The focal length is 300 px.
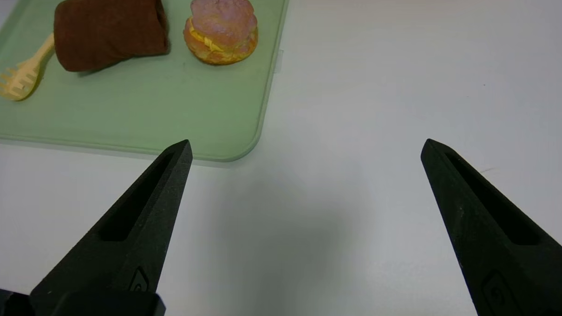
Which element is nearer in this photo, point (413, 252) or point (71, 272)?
point (71, 272)

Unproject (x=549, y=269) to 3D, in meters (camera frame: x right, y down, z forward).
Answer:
(0.058, 0.024, 0.065)

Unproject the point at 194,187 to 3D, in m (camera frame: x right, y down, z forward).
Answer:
(-0.080, 0.028, 0.279)

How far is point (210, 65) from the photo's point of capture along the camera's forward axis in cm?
33.1

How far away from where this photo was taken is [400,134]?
0.272 m

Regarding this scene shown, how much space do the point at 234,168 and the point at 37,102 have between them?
0.843 feet

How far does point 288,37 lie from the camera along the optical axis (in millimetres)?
333

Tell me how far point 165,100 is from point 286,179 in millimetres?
160

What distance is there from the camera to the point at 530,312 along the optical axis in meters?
0.062

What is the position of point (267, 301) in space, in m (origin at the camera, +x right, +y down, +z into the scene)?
(-0.011, 0.113, 0.234)

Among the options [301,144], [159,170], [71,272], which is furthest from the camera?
[301,144]

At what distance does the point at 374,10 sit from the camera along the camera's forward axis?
1.088ft

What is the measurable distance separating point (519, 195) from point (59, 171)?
1.389ft

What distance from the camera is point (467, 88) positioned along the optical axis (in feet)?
0.920

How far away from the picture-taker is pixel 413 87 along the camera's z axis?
28.9cm

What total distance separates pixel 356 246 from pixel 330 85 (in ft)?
0.510

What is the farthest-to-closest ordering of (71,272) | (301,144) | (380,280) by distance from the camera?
(301,144) > (380,280) > (71,272)

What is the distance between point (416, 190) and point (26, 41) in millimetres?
494

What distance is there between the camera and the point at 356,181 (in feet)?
0.855

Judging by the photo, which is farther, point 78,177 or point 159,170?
point 78,177

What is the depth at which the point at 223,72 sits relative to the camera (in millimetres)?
325

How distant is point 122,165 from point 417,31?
0.331 m

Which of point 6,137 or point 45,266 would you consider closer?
point 45,266
